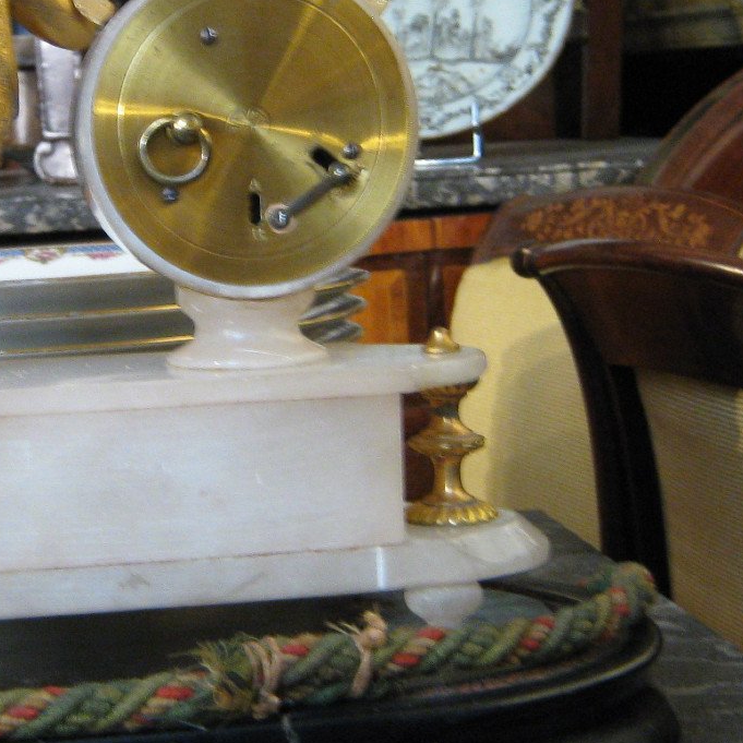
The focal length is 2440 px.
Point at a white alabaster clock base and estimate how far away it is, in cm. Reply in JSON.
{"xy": [119, 495], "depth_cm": 74.8}
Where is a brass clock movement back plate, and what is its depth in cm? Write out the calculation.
Pixel: (244, 127)
Endpoints: (80, 100), (412, 150)
Size in pixels = √((412 − 80)² + (150 − 100)²) = 336 px
True size ≈ 10.8 cm
Depth = focal length × true size ÷ size in pixels = 2440 × 10.8 ÷ 336 = 78.4 cm
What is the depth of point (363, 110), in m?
0.793
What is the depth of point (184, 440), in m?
0.753
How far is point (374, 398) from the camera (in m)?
0.766
